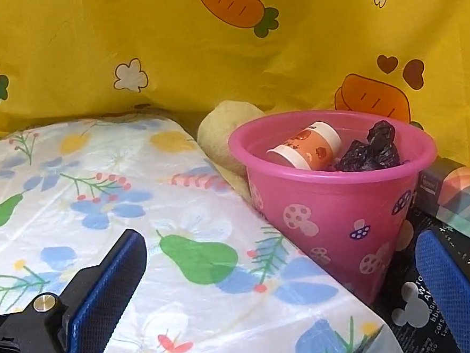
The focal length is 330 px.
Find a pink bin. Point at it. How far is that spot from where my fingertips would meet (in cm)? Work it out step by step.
Where the fingertips would meet: pixel (282, 234), depth: about 12.9 cm
Pink bin: pixel (345, 219), depth: about 30.6 cm
Forward = object depth - fingertip depth = 30.6 - 12.9 = 17.7 cm
Right of the fingertips: about 6.2 cm
Down from the fingertips: about 3.5 cm
Total distance = sqrt(forward^2 + right^2 + down^2) = sqrt(17.7^2 + 6.2^2 + 3.5^2) = 19.1 cm
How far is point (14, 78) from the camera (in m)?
0.464
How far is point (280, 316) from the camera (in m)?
0.232
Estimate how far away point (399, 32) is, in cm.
48.4
